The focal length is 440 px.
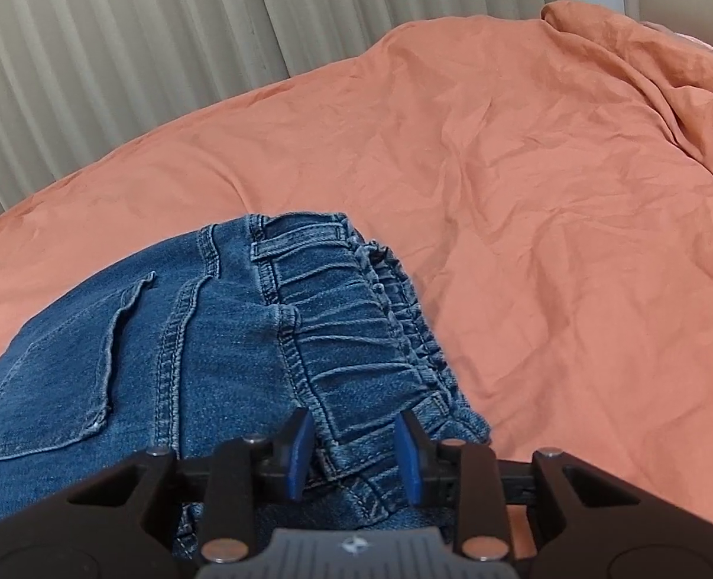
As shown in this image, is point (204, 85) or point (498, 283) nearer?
point (498, 283)

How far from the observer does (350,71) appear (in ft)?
2.46

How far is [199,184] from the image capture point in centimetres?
50.4

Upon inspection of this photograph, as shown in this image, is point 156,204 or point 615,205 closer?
point 615,205

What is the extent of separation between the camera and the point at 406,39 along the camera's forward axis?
684mm

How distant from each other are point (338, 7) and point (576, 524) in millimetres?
1610

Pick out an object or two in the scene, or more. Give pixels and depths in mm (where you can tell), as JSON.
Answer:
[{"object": "pants", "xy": [138, 380]}, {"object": "orange sheet", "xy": [569, 227], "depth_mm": 256}, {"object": "gathered elastic waistband", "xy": [362, 345]}]

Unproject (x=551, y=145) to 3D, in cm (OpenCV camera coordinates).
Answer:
(16.9, -12.9, 34.3)

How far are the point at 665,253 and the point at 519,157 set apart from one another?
16.2 centimetres

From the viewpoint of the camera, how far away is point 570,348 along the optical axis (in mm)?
185

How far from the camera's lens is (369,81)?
2.202ft

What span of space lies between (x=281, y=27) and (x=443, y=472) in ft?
5.09

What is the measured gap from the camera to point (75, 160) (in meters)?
1.34

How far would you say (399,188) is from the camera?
0.36 metres

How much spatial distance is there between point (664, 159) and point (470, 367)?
0.27 m

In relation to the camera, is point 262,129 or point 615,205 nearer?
point 615,205

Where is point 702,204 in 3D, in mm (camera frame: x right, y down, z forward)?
(241, -65, 233)

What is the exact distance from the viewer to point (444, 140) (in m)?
0.40
